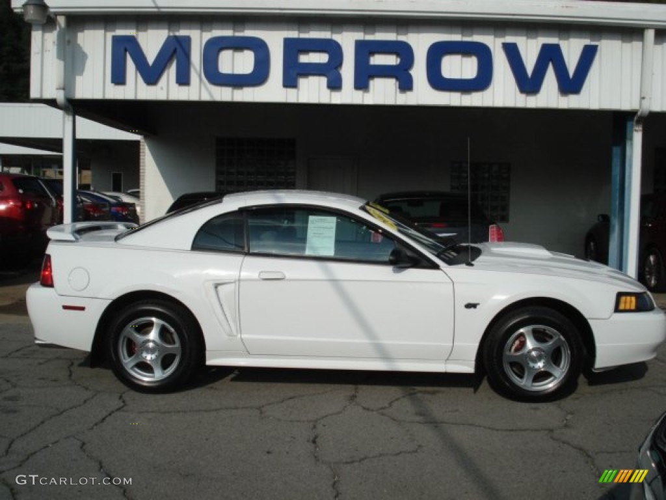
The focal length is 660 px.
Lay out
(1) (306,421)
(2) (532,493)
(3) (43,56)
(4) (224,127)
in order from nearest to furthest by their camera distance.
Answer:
(2) (532,493)
(1) (306,421)
(3) (43,56)
(4) (224,127)

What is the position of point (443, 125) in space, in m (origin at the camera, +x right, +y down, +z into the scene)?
(2.20, -2.49, 13.15)

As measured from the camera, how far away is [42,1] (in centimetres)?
803

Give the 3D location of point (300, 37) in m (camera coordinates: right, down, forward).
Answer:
(-0.43, -2.77, 8.59)

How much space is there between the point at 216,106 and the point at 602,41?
7.32 metres

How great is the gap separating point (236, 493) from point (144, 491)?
0.50 meters

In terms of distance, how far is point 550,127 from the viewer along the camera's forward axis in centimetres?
1316

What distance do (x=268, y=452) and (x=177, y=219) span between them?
2.09 meters

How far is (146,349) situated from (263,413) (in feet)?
3.49

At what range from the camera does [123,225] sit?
21.6 feet

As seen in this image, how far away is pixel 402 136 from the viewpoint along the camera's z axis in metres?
13.2

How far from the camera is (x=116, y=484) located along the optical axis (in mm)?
3639

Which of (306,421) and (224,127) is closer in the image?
(306,421)

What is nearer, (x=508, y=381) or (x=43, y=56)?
(x=508, y=381)

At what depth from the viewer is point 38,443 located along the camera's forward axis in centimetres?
417

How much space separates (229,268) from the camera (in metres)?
4.98

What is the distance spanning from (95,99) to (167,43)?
1.23m

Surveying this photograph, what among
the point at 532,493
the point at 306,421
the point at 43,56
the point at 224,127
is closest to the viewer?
the point at 532,493

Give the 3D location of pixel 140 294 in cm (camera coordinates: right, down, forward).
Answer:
(-148, 34, 506)

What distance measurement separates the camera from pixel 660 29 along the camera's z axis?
8641mm

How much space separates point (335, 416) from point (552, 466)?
59.5 inches

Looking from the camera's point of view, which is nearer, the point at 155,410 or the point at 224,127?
the point at 155,410

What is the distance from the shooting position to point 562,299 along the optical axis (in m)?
4.83
